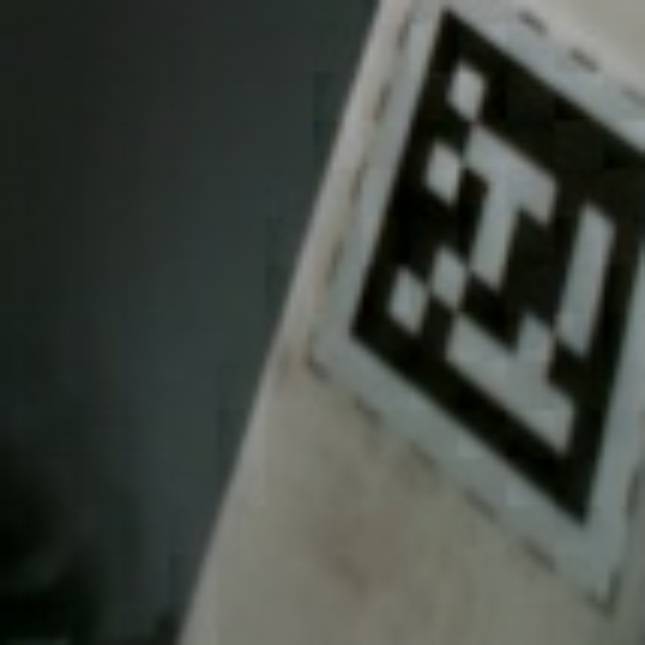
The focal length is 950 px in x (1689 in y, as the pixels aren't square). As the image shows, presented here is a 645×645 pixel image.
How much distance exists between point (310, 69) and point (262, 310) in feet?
0.213

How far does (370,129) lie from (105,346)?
0.875 ft

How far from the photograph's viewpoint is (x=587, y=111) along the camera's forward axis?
7.9 cm

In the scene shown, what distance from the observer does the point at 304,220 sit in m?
0.272

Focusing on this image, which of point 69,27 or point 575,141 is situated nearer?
point 575,141

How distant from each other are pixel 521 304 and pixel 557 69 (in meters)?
0.012

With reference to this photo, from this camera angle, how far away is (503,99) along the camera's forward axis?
0.079m

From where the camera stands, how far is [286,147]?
26.1cm

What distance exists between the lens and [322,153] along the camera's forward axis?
257mm

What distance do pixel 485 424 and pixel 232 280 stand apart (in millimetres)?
224

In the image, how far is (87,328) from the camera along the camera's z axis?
331mm

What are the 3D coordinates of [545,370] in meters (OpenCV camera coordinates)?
(0.018, 0.002, 0.076)

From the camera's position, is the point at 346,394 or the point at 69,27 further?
the point at 69,27

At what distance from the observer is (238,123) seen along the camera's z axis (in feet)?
0.860

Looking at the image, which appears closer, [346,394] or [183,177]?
[346,394]

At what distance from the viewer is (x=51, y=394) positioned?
14.12 inches

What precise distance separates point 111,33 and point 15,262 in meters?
0.087

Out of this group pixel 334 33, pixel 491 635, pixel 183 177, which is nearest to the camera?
pixel 491 635

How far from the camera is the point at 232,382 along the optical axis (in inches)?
12.56

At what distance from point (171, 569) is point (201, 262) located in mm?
121

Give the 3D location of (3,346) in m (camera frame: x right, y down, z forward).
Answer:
(-0.118, 0.005, 0.354)

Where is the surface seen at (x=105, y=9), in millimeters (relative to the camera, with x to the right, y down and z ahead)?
(-59, -48, 258)

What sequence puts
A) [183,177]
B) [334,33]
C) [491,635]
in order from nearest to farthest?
1. [491,635]
2. [334,33]
3. [183,177]
